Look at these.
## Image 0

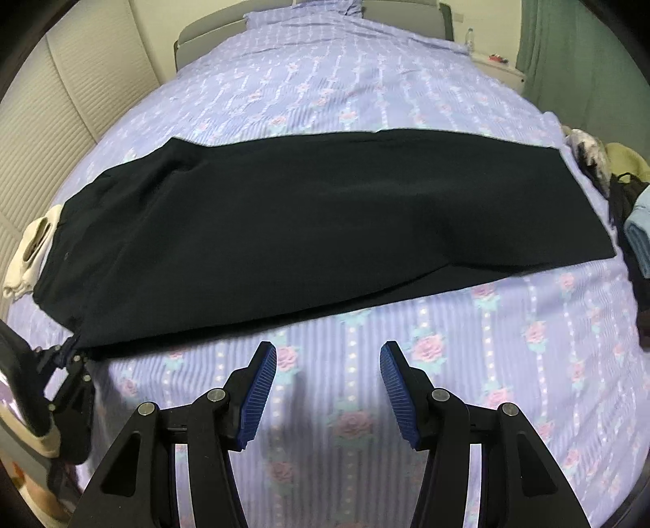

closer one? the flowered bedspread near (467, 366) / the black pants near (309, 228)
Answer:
the flowered bedspread
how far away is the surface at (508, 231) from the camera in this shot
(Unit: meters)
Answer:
0.188 m
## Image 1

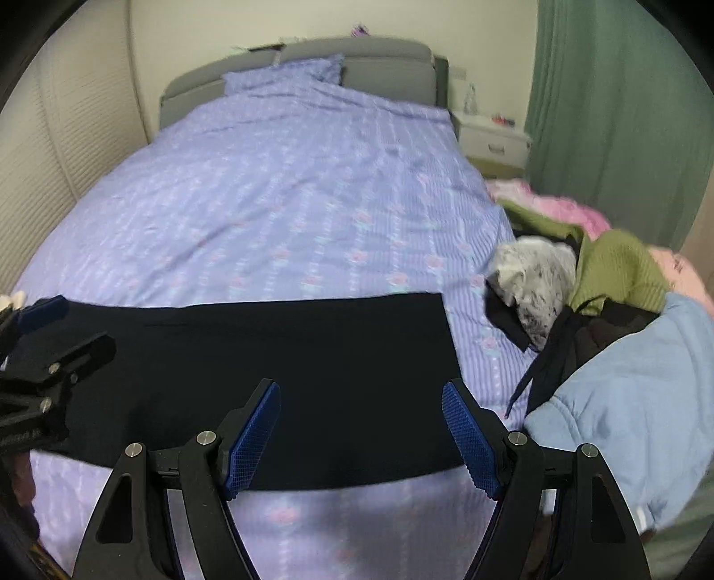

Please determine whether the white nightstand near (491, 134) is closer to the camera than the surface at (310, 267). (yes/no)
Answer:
no
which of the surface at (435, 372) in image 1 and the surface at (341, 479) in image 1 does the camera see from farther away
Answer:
the surface at (435, 372) in image 1
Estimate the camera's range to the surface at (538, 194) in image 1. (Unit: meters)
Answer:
1.229 m
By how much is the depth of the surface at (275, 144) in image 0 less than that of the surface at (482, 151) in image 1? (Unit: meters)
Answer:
1.071 m
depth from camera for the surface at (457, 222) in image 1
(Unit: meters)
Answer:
0.405 m
